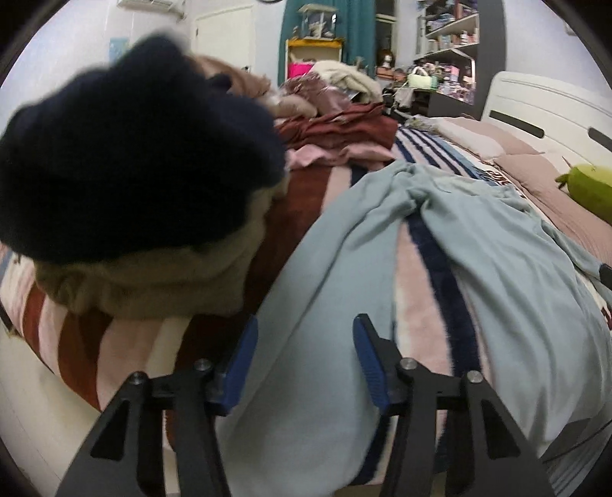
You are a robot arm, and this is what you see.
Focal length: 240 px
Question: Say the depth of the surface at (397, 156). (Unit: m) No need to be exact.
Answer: Maybe 0.54m.

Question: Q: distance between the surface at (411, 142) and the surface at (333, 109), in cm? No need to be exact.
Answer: approx 38cm

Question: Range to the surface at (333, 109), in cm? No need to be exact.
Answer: 87cm from the camera.

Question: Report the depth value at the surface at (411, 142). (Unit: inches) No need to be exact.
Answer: Depth: 28in.

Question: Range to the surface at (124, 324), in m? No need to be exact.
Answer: Roughly 0.13m.

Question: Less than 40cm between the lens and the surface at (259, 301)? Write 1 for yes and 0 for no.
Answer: 1

